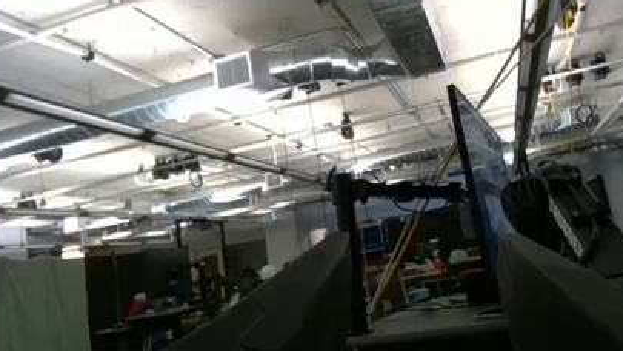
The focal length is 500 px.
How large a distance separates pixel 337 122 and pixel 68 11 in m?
2.760

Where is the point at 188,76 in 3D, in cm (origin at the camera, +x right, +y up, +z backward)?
(-98.6, 81.1, -421.7)

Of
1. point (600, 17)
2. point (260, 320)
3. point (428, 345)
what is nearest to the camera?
point (260, 320)

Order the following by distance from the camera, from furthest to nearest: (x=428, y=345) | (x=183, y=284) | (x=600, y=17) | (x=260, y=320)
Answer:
(x=183, y=284) > (x=600, y=17) > (x=428, y=345) > (x=260, y=320)

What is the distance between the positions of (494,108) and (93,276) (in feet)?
13.368

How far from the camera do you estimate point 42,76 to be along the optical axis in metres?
3.959

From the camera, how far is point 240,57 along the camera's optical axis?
12.191 feet

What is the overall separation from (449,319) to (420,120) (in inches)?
173.38

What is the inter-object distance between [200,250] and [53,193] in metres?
1.716

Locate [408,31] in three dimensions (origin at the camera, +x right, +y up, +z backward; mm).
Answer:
(639, 946, -3205)

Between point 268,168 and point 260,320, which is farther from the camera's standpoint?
point 268,168

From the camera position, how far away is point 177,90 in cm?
396.7

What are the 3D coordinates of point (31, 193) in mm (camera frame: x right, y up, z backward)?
(-2868, -180, -5574)

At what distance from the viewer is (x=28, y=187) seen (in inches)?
218.09

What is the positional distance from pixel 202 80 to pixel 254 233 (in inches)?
77.92

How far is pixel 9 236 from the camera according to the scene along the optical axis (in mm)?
5348

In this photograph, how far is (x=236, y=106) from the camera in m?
4.162

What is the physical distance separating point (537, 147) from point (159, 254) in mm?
3993

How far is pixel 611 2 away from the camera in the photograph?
365.5 centimetres

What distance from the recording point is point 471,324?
3.497 ft

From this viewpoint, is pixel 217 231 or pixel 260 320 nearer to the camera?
pixel 260 320

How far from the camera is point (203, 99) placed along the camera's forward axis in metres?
3.924

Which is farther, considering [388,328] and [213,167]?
[213,167]
